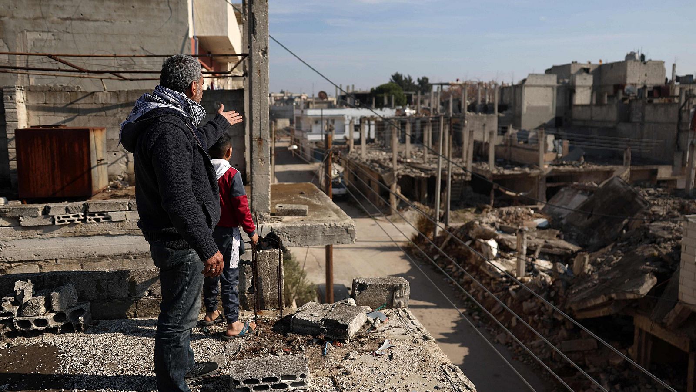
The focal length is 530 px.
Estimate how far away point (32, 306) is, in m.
4.250
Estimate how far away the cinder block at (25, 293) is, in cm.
437.5
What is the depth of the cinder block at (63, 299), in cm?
435.2
